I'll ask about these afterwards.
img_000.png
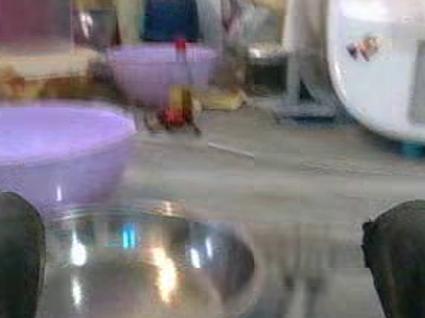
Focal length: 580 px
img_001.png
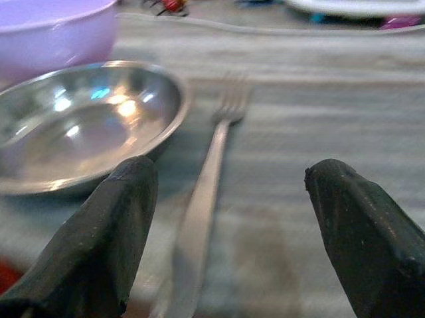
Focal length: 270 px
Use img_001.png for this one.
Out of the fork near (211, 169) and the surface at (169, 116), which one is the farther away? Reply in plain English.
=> I'd go with the surface at (169, 116).
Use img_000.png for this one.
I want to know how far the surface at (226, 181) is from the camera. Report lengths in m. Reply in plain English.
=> Roughly 0.459 meters from the viewpoint.
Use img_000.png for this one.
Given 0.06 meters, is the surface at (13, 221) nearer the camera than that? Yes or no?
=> no
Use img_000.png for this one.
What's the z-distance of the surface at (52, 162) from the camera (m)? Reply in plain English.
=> The camera is 0.304 meters from the surface at (52, 162).
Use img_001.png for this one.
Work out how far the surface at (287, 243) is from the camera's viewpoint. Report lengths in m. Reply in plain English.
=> Depth: 0.116 meters.
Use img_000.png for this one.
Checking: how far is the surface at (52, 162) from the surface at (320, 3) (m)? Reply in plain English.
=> It comes to 0.541 meters.
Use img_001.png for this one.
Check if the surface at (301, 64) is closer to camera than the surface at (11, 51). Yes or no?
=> no
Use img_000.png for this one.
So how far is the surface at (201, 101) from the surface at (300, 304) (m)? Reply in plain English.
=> Approximately 0.469 meters.
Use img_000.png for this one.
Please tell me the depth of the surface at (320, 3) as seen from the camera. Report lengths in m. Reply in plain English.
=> About 0.757 meters from the camera.
